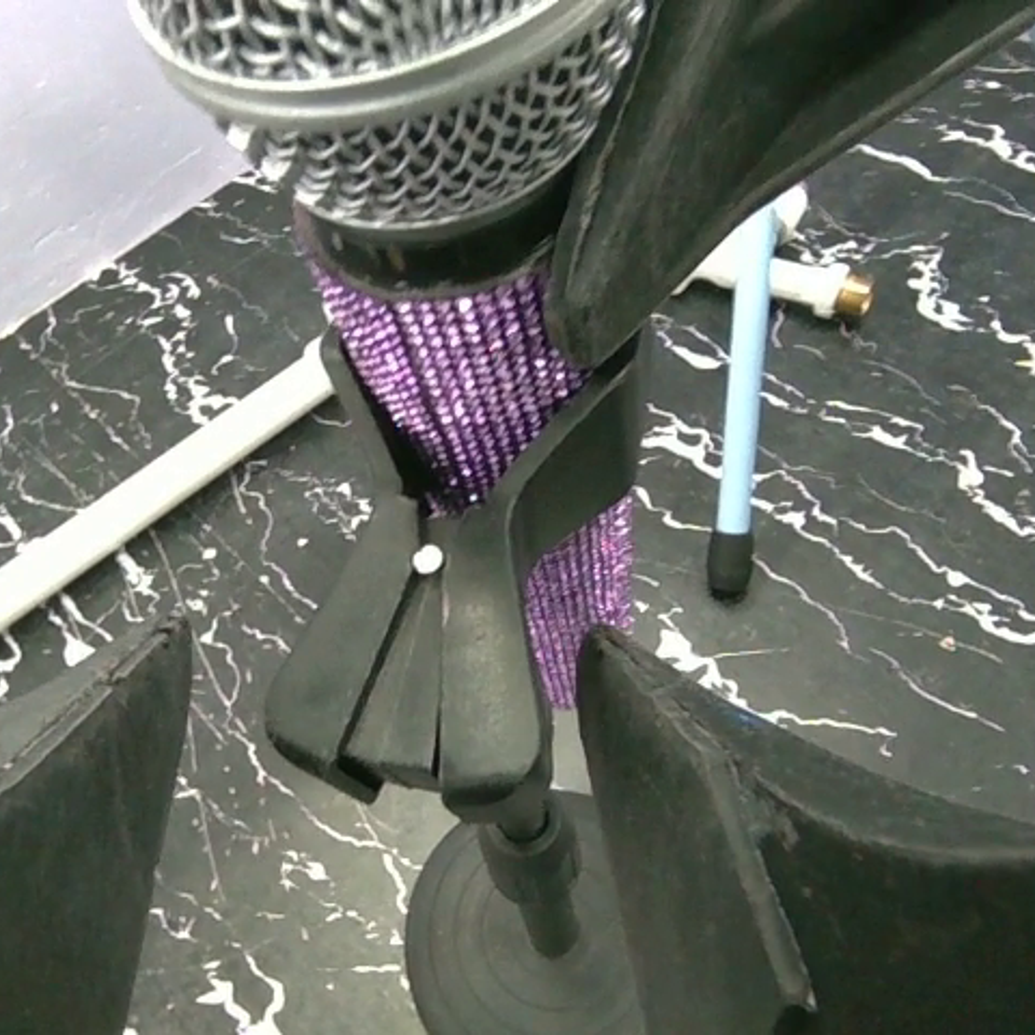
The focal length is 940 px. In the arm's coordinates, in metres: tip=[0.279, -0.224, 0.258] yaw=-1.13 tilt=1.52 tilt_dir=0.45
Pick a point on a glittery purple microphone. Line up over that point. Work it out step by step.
Glittery purple microphone: at (408, 108)
Going straight down, the gripper lands at: (380, 637)
Error right in the image ≈ 0.019 m
Error up in the image ≈ 0.002 m
Image right, in the arm's axes = (cos(yaw), sin(yaw)) = (cos(-1.13), sin(-1.13)) = (0.427, -0.904)
Image up, in the arm's axes = (-sin(yaw), cos(yaw)) = (0.904, 0.427)
Move = error right * image right + error up * image up = 0.019 * (0.427, -0.904) + 0.002 * (0.904, 0.427) = (0.010, -0.016) m
New position = tip + move = (0.279, -0.224) + (0.010, -0.016) = (0.289, -0.240) m
Distance to move = sqrt(0.010^2 + (-0.016)^2) = 0.019 m
Lined up before the move (within 0.02 m)? 0.019 < 0.02, so yes
